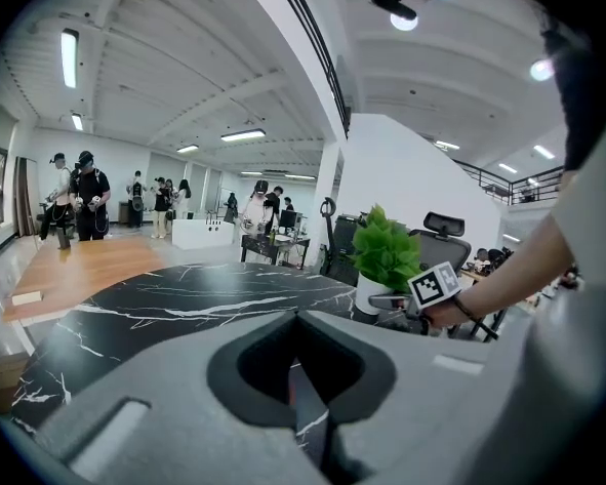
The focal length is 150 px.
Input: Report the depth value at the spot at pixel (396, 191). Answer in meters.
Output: 3.15
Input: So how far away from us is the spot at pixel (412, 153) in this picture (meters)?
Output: 2.92
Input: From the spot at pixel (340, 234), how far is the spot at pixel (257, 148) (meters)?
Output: 3.30
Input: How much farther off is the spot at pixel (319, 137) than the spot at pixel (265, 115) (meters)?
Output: 0.65
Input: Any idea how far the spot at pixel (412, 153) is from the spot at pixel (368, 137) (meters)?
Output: 1.12
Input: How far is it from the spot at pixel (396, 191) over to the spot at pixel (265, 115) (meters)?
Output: 3.17
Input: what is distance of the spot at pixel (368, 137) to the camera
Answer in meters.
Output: 3.19
